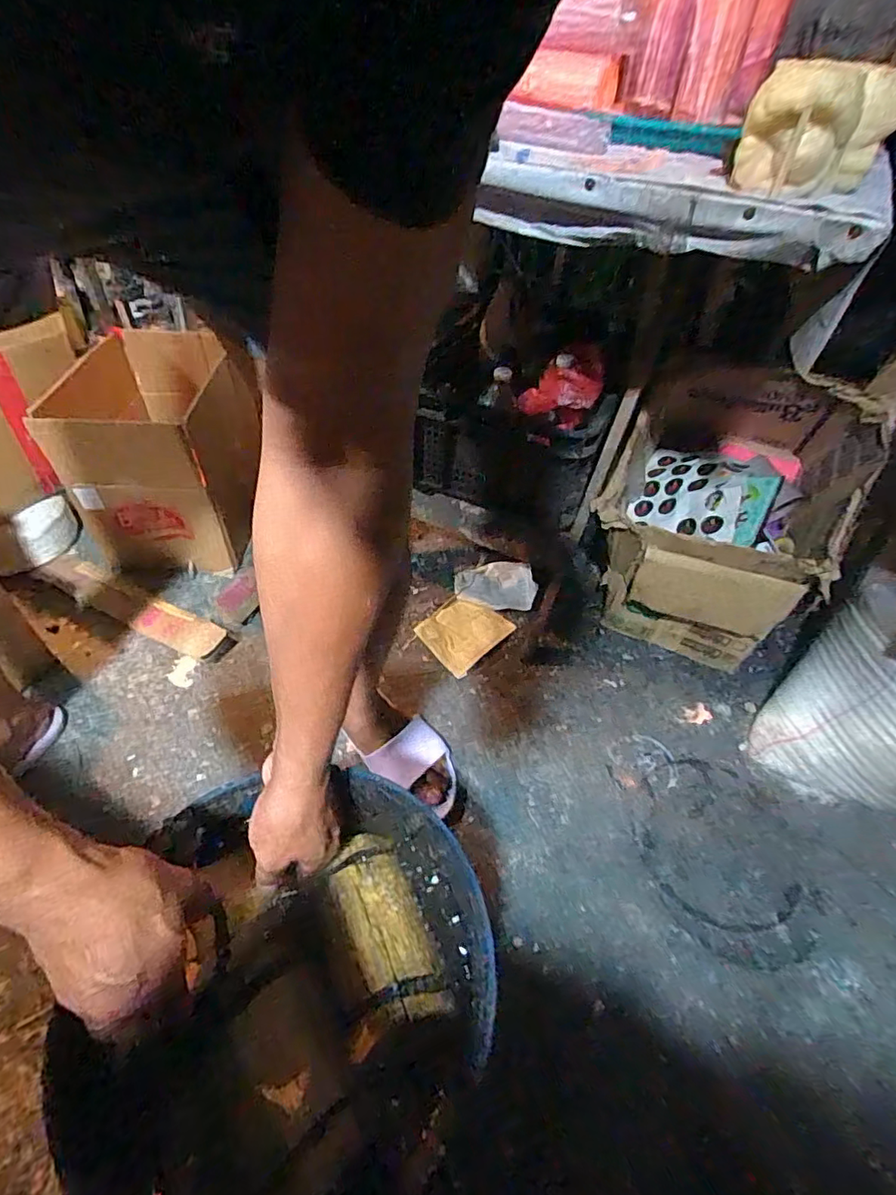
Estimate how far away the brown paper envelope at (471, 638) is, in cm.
100.4
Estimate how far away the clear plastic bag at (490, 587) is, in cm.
107.2
